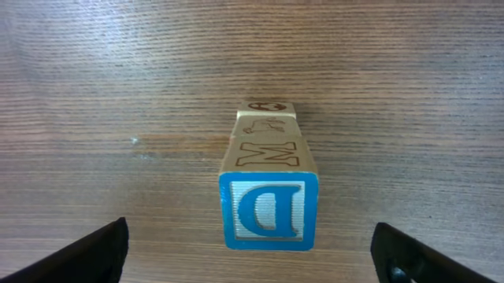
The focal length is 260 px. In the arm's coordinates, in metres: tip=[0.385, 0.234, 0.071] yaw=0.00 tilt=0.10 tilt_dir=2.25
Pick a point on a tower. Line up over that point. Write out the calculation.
Tower: at (268, 206)
Spot straight below the gripper: (249, 234)
Offset right in the picture ≈ 0.007 m
Offset up in the picture ≈ 0.018 m
Picture right, in the arm's axes = (cos(yaw), sin(yaw)) = (cos(0.00), sin(0.00)) = (1.000, 0.000)
Picture up, in the arm's axes = (-sin(yaw), cos(yaw)) = (0.000, 1.000)
Move = offset right * picture right + offset up * picture up = 0.007 * (1.000, 0.000) + 0.018 * (0.000, 1.000) = (0.007, 0.018) m
New position = tip + move = (0.385, 0.234) + (0.007, 0.018) = (0.392, 0.252) m
Length of the move = sqrt(0.007^2 + 0.018^2) = 0.019 m
Lined up before the move (within 0.02 m)? 0.019 < 0.02, so yes
